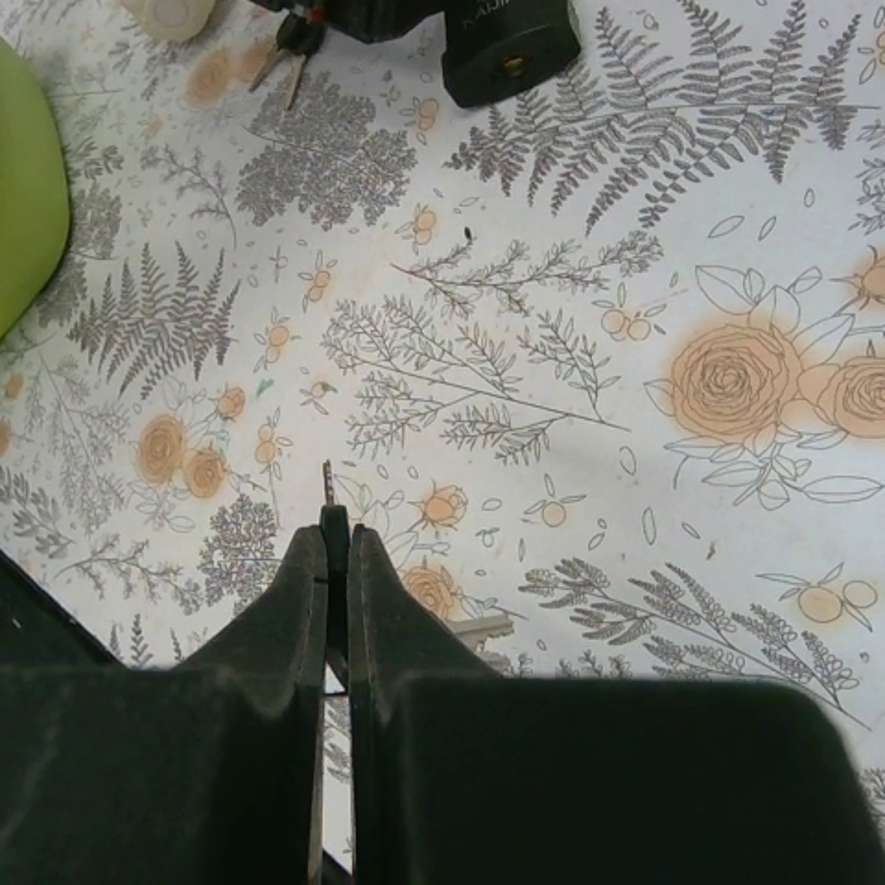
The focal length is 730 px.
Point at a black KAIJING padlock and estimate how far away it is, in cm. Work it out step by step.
Position in the image: (506, 45)
Edge pixels: (445, 53), (579, 53)
Apparent size = 579 - 445 = 134 px
Actual size ≈ 5.6 cm
Distance from the camera = focal length · actual size / apparent size = 730 · 5.6 / 134 = 30.5 cm
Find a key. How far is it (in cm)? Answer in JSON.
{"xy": [294, 26], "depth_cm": 39.7}
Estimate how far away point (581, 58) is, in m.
0.305
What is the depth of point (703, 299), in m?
0.258
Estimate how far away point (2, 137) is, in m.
0.451
